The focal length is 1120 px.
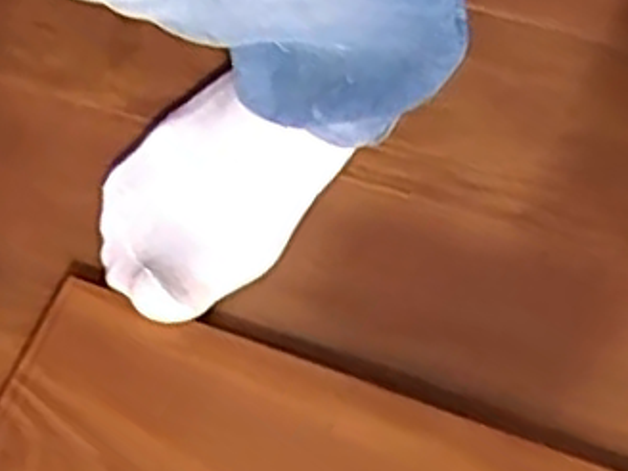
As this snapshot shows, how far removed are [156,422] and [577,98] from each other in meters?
0.32

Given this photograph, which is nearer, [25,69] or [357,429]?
[357,429]

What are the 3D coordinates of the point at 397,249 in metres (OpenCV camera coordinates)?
(0.044, 0.008, 0.611)

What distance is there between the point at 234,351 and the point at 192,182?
90 mm

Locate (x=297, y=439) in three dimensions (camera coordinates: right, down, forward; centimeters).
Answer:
(-0.8, 9.7, 53.6)

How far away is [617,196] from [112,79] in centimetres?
29.6

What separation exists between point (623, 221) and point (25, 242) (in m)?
0.33

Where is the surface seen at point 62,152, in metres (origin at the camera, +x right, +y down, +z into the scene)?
(-0.143, -0.047, 0.629)

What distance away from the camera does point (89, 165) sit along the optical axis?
0.63m

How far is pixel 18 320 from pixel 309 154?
17.8cm

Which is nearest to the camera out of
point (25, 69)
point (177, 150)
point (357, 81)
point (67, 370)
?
point (357, 81)

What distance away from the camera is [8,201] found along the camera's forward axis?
2.000 feet

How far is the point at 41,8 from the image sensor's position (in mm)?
685

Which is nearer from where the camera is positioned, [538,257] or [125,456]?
[125,456]

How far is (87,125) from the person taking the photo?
0.64 metres

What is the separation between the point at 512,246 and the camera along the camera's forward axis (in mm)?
620

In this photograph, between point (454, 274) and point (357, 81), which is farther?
point (454, 274)

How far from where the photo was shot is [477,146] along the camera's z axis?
663mm

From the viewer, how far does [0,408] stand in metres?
0.53

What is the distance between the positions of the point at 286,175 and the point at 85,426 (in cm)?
17.1

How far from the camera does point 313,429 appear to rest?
54.0 cm

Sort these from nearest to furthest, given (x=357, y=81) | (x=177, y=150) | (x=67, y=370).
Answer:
(x=357, y=81), (x=67, y=370), (x=177, y=150)

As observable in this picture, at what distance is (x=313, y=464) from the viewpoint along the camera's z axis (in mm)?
530
